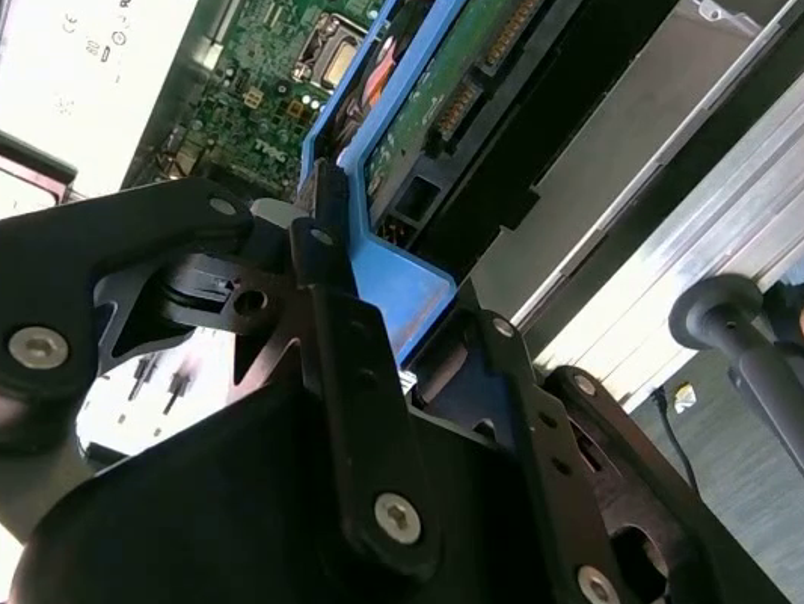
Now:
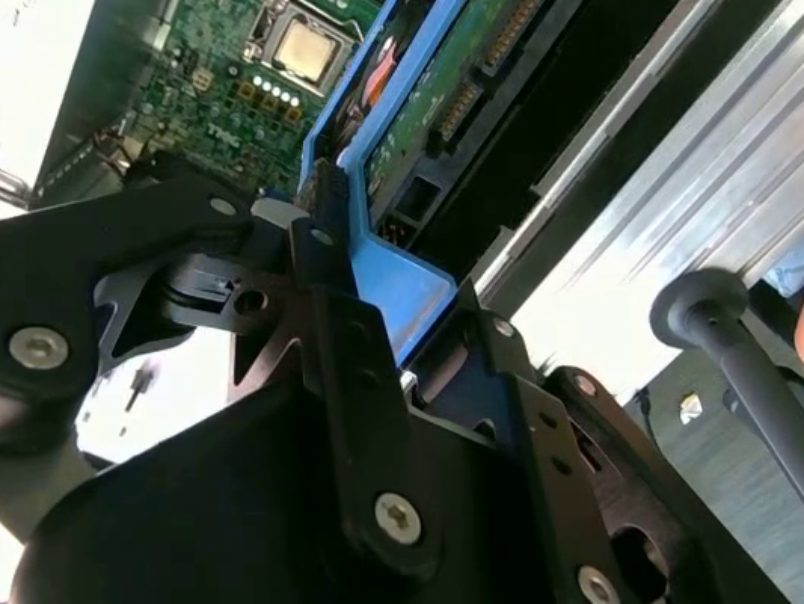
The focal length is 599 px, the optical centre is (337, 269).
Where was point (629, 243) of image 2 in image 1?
[652, 251]
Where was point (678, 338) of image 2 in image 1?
[695, 341]
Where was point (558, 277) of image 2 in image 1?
hidden
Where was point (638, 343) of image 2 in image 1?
[656, 345]
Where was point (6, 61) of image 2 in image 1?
[93, 93]
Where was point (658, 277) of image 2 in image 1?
[678, 282]
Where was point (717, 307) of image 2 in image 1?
[734, 311]
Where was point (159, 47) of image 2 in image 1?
[210, 66]
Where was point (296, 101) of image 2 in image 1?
hidden
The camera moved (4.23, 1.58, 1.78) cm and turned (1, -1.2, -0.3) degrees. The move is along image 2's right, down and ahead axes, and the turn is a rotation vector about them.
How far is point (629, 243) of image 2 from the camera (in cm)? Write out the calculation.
Same point in image 1: (652, 251)
Lens distortion: small
Without the rotation = (652, 251) rotated by (-1, 1.2, 0.3) degrees = (668, 263)
Disparity in x = 668 − 629 = 39 px
Pixels from centre = 668 − 337 = 331 px
Depth = (focal length × move right − pixels from centre × move ahead) ÷ disparity = (599 × 4.23 − 331 × 1.78) ÷ 39 = (2533.77 − 589.18) ÷ 39 = 1944.59 ÷ 39 = 49.9 cm
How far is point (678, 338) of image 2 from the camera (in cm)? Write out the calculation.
Same point in image 1: (695, 341)
Lens distortion: small
Without the rotation = (695, 341) rotated by (-1, 1.2, 0.3) degrees = (713, 355)
Disparity in x = 713 − 678 = 35 px
Pixels from centre = 713 − 337 = 376 px
Depth = (focal length × move right − pixels from centre × move ahead) ÷ disparity = (599 × 4.23 − 376 × 1.78) ÷ 35 = (2533.77 − 669.28) ÷ 35 = 1864.49 ÷ 35 = 53.3 cm
